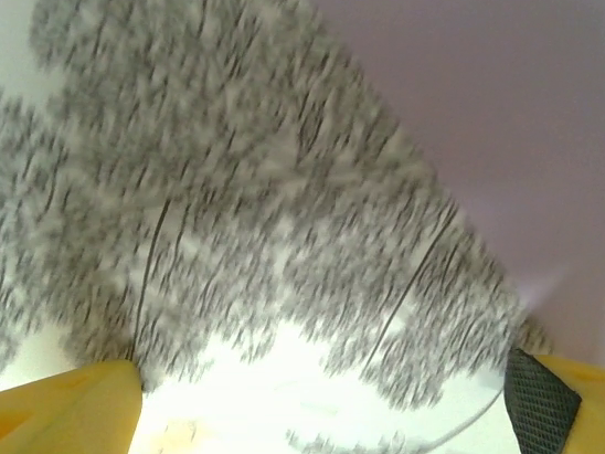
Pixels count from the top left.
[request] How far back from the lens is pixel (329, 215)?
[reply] Along the camera's viewing axis, pixel (329, 215) is 0.082 m out.
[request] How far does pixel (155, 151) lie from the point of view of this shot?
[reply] Seen from the camera, pixel (155, 151) lies at a depth of 0.079 m.
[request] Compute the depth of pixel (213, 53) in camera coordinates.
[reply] The distance between the lens and pixel (213, 53) is 0.072 m.
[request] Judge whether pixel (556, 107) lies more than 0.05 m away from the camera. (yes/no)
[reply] yes
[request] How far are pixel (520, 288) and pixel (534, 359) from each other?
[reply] distance from pixel (520, 288) to pixel (534, 359) is roughly 0.014 m
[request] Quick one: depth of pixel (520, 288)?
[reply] Along the camera's viewing axis, pixel (520, 288) is 0.087 m out.
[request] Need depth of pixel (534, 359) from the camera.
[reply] Pixel (534, 359) has a depth from the camera of 0.084 m.
